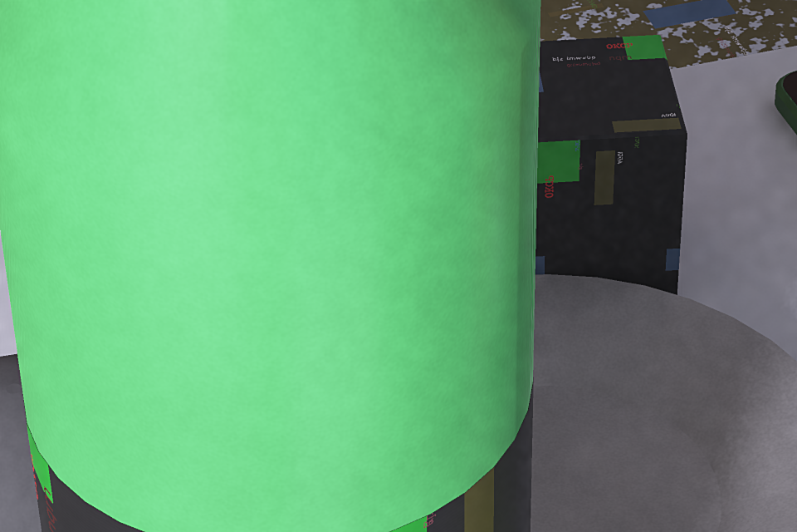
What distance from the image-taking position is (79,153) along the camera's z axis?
0.379 m

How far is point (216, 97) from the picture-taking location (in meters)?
0.369

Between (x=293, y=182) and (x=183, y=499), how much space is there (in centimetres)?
6.6

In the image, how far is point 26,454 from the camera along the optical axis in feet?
1.889

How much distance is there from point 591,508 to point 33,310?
259 mm

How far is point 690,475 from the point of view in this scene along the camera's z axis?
652 millimetres

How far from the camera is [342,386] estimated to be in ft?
1.312

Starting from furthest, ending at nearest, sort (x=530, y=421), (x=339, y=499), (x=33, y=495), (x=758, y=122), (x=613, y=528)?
1. (x=758, y=122)
2. (x=613, y=528)
3. (x=33, y=495)
4. (x=530, y=421)
5. (x=339, y=499)

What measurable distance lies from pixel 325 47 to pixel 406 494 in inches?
3.32

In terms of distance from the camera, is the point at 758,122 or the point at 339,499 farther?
the point at 758,122

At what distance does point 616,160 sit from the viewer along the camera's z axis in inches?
26.77

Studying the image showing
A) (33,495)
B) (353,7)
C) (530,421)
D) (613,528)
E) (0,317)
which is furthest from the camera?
(0,317)

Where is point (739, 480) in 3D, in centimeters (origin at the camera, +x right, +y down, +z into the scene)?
(8.4, 5.3, 64.6)

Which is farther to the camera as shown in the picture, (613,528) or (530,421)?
(613,528)

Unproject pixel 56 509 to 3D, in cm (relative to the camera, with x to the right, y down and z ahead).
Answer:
(-5.8, 4.1, 44.1)

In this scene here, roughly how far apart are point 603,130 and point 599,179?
0.047 ft

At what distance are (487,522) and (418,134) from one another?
0.089 meters

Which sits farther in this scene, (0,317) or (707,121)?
(707,121)

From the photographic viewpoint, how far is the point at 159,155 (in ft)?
1.222

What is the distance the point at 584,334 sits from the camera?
2.247ft

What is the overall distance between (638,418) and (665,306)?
0.116ft

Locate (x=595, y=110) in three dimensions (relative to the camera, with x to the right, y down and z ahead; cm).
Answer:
(5.2, -4.1, 68.4)

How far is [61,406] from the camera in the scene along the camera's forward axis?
42.0 cm
